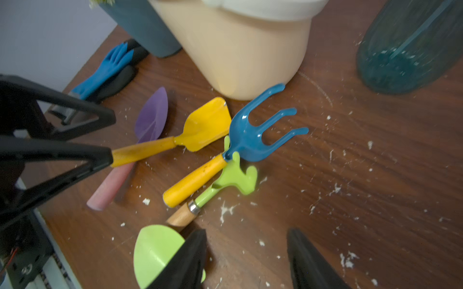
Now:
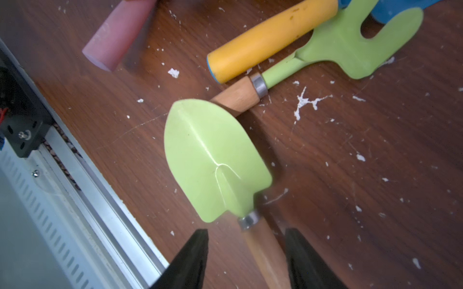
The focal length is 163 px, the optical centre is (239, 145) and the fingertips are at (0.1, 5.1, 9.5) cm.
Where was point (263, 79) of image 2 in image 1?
[195, 203]
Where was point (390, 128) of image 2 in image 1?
[273, 220]
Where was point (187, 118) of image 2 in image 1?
[148, 239]
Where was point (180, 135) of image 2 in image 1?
[144, 252]
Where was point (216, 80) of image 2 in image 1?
[169, 206]
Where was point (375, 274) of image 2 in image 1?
out of view
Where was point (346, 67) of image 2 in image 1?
[242, 188]
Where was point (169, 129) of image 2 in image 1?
[137, 247]
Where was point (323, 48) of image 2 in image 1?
[229, 177]
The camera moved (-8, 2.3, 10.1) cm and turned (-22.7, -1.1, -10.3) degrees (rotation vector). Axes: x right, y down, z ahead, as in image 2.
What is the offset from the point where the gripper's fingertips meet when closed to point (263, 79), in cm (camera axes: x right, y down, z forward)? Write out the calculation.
Same point in image 1: (195, 203)
Lens distortion: small
Corrected for the turn = (195, 203) rotated by (22.7, 1.1, 10.3) degrees = (197, 128)
Shift in x = 197 − 263 = -66 px
Pixels from centre = 197 − 239 = -42 px
Depth = (focal length × move right − pixels from centre × move ahead) / shift = (163 × (-8) − (-42) × 10.1) / (-66) = (-1304 − (-424.2)) / (-66) = -879.8 / (-66) = 13.3 cm
Right of the camera ≈ 2.0 cm
Down from the camera ≈ -5.1 cm
Offset = (right, down, depth) − fingertips = (2.0, -5.1, 13.3) − (0.1, 5.1, 9.5) = (1.9, -10.2, 3.8) cm
Between the fingers? no
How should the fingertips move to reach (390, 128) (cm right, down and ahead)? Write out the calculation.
Same point in image 1: (273, 220)
Lens distortion: small
Corrected for the turn = (273, 220) rotated by (22.7, 1.1, 10.3) degrees = (266, 156)
Shift in x = 266 − 390 = -124 px
Pixels from centre = 266 − 239 = 27 px
Depth = (focal length × move right − pixels from centre × move ahead) / shift = (163 × (-8) − 27 × 10.1) / (-124) = (-1304 − 272.7) / (-124) = -1576.7 / (-124) = 12.7 cm
Right of the camera = (x − centre x) × depth / focal length = (390 − 239) × 12.7 / 163 = 11.8 cm
Down from the camera = (y − centre y) × depth / focal length = (128 − 145) × 12.7 / 163 = -1.3 cm
Offset = (right, down, depth) − fingertips = (11.8, -1.3, 12.7) − (0.1, 5.1, 9.5) = (11.7, -6.4, 3.2) cm
Between the fingers? no
